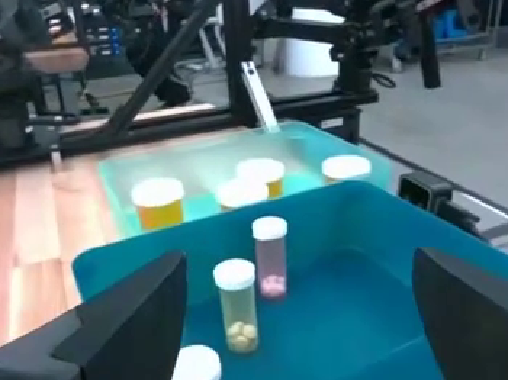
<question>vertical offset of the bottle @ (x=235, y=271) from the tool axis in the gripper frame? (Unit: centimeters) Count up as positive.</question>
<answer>-9.8</answer>
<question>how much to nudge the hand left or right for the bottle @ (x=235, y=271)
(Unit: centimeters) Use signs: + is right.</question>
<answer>-2.2</answer>
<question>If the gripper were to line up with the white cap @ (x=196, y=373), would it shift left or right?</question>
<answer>left</answer>
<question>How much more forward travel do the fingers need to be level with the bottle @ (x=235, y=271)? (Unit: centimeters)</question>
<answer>16.7</answer>
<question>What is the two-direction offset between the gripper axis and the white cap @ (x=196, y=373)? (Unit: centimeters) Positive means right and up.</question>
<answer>[-3.8, -10.6]</answer>
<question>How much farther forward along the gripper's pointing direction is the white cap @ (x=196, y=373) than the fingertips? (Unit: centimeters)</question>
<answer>8.5</answer>
